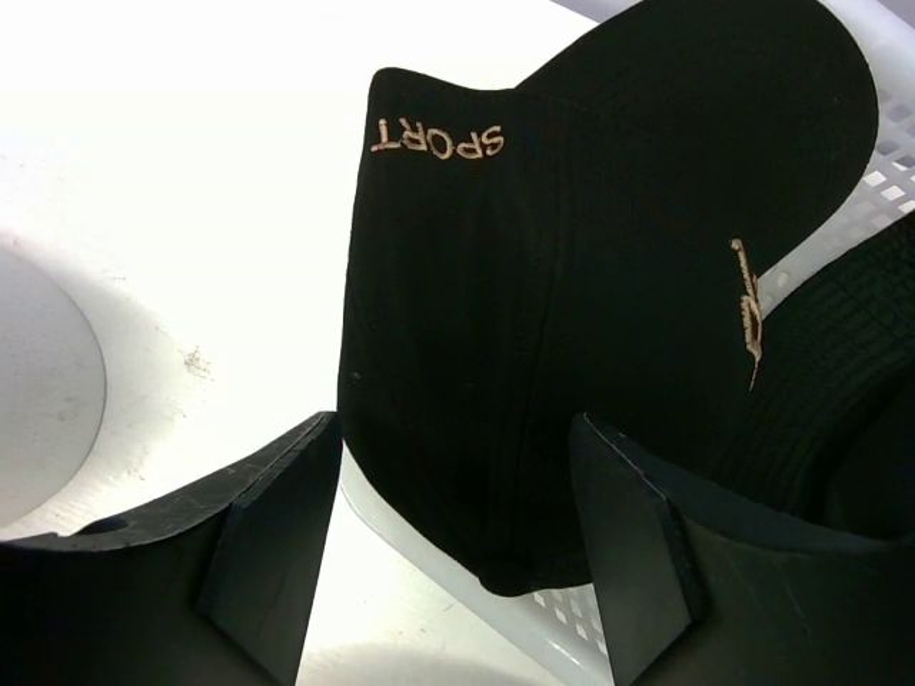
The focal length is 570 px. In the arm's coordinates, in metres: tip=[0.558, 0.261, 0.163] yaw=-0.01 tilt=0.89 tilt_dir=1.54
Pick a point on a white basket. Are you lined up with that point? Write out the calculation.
White basket: pixel (554, 625)
Where the gripper would land if it went straight down: (443, 409)
Offset right in the image: about 0.042 m
Offset up in the image: about -0.082 m
Image right, in the arm's axes = (cos(yaw), sin(yaw)) = (cos(-0.01), sin(-0.01)) = (1.000, -0.010)
Image up, in the arm's axes = (-sin(yaw), cos(yaw)) = (0.010, 1.000)
Move = offset right * image right + offset up * image up = 0.042 * (1.000, -0.010) + (-0.082) * (0.010, 1.000) = (0.041, -0.082) m
Goal = tip + move = (0.558, 0.261) + (0.041, -0.082) = (0.599, 0.179) m
Length of the move = sqrt(0.041^2 + (-0.082)^2) = 0.092 m
Lined up (within 0.02 m)? 0.092 >= 0.02, so no
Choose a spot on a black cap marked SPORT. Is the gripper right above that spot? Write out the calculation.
Black cap marked SPORT: pixel (566, 232)
Where the gripper would land if it went straight down: (443, 409)
Offset right in the image: about 0.034 m
Offset up in the image: about 0.050 m
Image right, in the arm's axes = (cos(yaw), sin(yaw)) = (cos(-0.01), sin(-0.01)) = (1.000, -0.010)
Image up, in the arm's axes = (-sin(yaw), cos(yaw)) = (0.010, 1.000)
Move = offset right * image right + offset up * image up = 0.034 * (1.000, -0.010) + 0.050 * (0.010, 1.000) = (0.035, 0.050) m
Goal = tip + move = (0.558, 0.261) + (0.035, 0.050) = (0.593, 0.311) m
Length of the move = sqrt(0.035^2 + 0.050^2) = 0.061 m
Lined up (within 0.02 m)? 0.061 >= 0.02, so no
